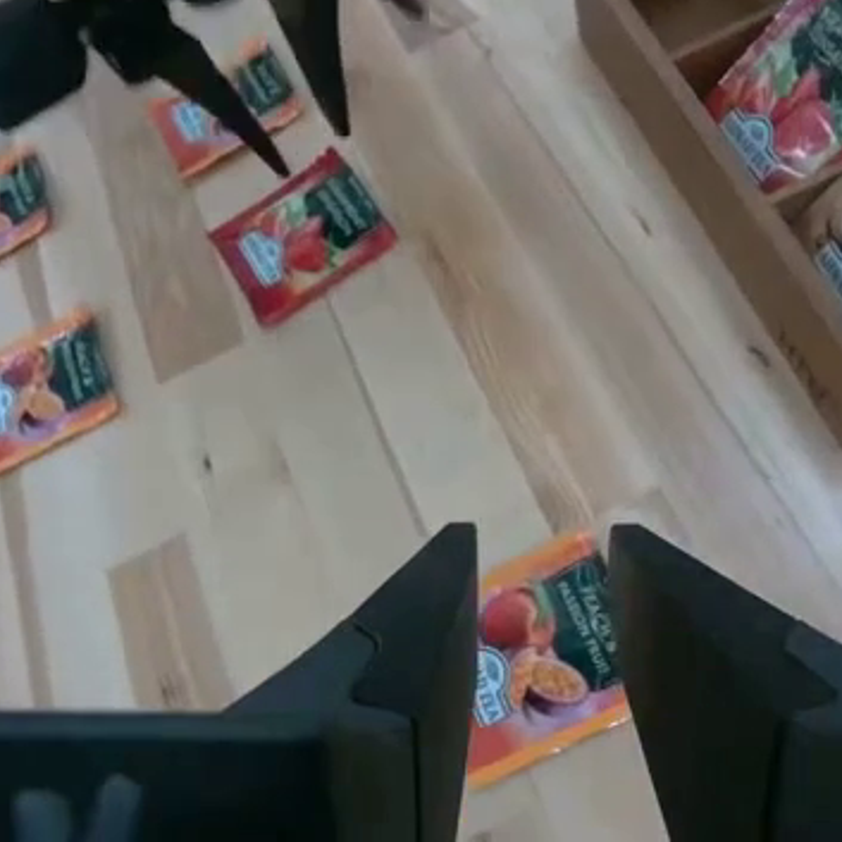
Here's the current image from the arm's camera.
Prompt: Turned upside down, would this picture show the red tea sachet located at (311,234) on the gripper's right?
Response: yes

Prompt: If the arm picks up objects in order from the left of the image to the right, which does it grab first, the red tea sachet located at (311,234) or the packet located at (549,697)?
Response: the red tea sachet

